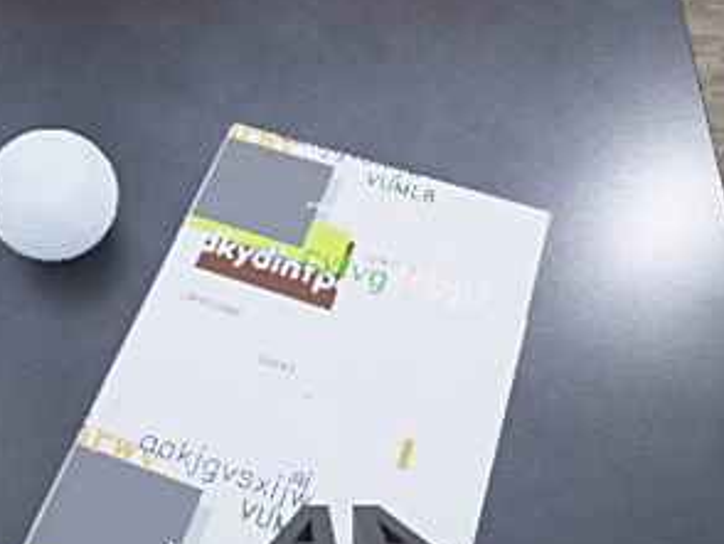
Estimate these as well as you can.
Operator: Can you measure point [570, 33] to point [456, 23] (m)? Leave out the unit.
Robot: 0.059
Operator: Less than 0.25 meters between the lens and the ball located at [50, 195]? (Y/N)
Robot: N.
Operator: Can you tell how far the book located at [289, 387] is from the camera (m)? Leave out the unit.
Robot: 0.354
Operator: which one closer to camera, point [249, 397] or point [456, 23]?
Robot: point [249, 397]
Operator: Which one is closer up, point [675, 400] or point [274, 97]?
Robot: point [675, 400]
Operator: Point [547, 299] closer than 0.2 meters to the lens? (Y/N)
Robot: N.
